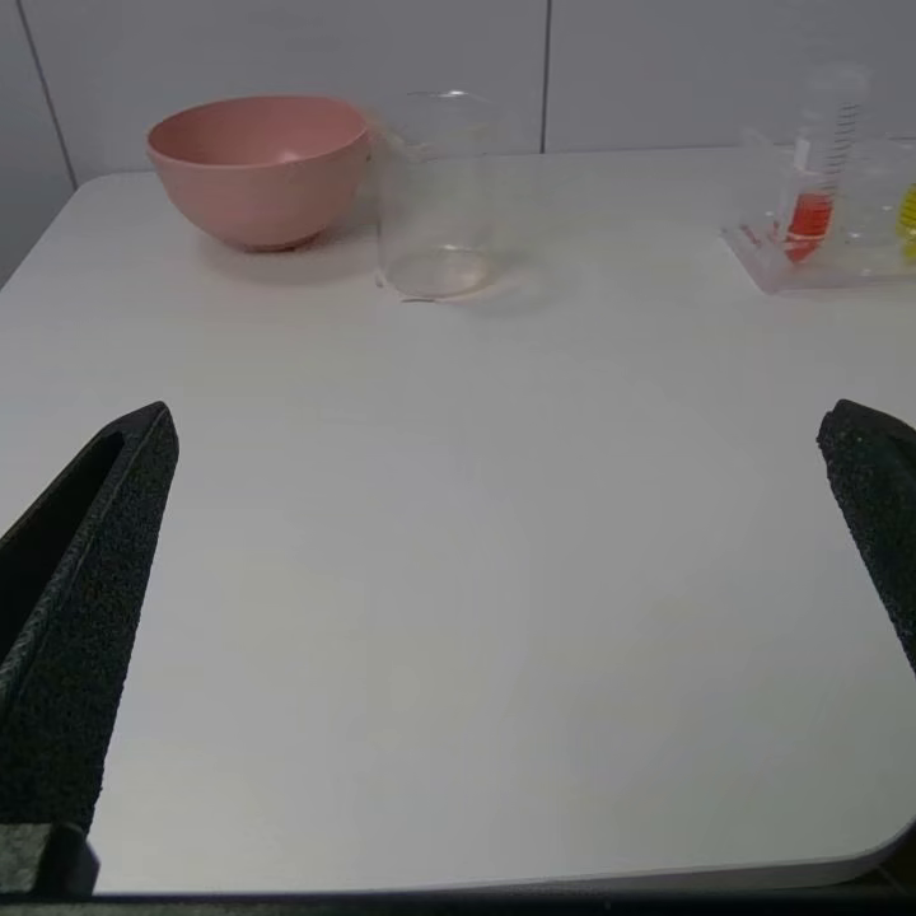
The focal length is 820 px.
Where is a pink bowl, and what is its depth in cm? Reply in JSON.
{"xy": [252, 188], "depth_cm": 50.3}
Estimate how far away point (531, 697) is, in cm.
29.5
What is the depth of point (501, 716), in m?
0.29
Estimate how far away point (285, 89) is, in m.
0.66
